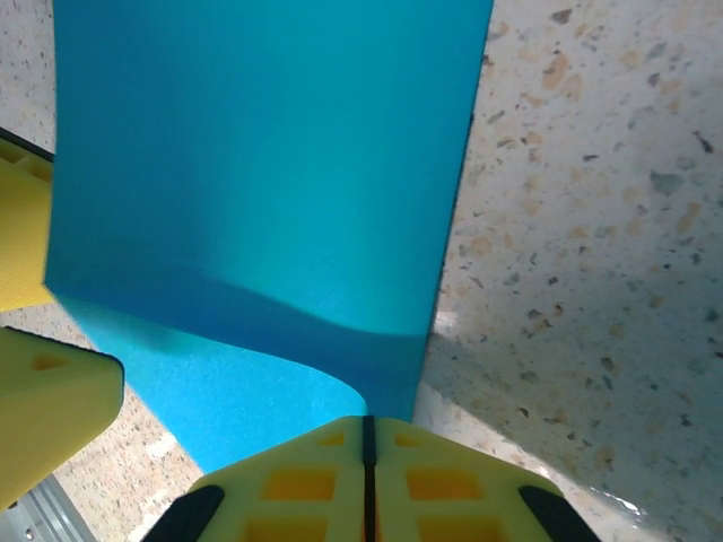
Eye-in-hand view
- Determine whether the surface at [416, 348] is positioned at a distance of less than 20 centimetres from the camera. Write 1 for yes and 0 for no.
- 1
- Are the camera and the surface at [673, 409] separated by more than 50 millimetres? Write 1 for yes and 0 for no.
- 1
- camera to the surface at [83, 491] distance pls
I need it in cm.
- 28.2 centimetres.
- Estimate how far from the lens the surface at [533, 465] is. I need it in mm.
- 94 millimetres.
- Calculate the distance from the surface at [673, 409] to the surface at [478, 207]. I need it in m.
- 0.050 metres.
